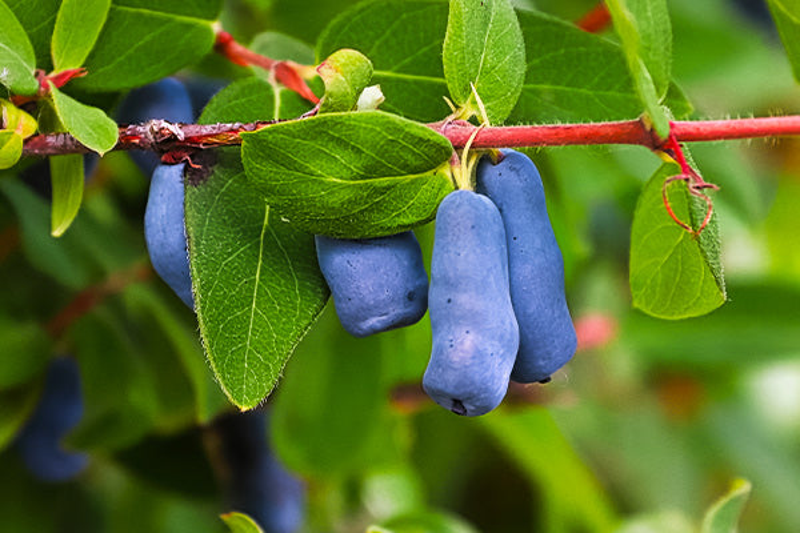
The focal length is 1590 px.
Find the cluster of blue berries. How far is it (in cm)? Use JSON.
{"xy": [467, 287], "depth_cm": 14.3}
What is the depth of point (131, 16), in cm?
17.2
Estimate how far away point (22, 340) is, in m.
0.210
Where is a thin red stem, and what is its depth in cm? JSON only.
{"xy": [264, 63], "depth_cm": 17.9}
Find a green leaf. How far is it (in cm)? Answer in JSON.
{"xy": [247, 265], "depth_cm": 15.6}
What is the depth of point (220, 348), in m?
0.152
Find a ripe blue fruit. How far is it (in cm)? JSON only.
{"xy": [531, 265], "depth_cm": 15.0}
